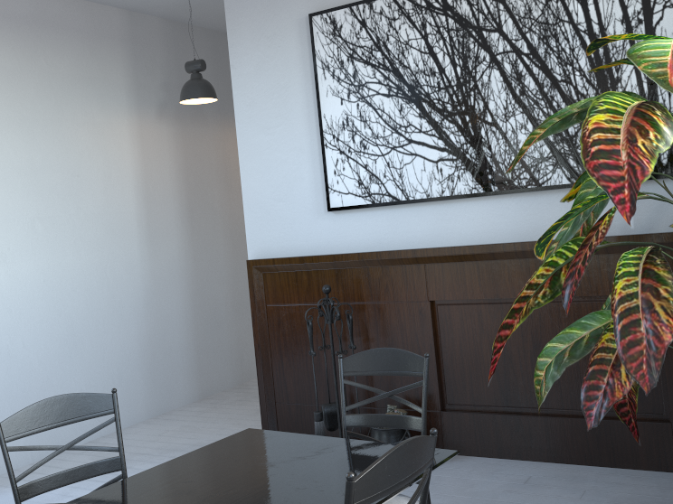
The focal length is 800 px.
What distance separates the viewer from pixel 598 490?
4066mm

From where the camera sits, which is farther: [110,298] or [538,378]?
[110,298]

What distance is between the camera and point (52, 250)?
567cm

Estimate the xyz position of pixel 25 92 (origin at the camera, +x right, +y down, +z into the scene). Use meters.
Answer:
(-2.19, -1.12, 5.52)

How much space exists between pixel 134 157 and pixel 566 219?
4223 millimetres

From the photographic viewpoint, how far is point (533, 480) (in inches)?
169

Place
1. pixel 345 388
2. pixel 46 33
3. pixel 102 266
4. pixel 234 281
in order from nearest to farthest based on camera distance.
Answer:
pixel 345 388
pixel 46 33
pixel 102 266
pixel 234 281

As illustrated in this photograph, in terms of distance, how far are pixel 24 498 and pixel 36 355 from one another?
3.12 metres

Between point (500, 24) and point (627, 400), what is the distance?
2.12 m

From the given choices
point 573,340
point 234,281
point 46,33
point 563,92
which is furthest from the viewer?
point 234,281

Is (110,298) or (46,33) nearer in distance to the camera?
(46,33)

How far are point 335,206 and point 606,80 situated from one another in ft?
5.87

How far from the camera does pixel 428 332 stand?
15.9 ft

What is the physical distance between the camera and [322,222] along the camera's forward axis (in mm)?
5176

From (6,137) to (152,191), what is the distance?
1.43 m

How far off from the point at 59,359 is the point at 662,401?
12.8 feet

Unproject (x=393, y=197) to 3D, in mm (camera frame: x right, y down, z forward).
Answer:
(343, -334, 4868)

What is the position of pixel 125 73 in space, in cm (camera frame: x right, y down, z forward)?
(-171, -144, 636)

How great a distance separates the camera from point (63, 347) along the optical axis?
5.73 meters

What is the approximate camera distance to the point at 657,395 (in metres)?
4.26

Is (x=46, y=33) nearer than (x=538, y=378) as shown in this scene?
No

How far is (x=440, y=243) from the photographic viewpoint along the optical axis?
4772mm

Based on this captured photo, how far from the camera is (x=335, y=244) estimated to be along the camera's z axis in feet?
16.9
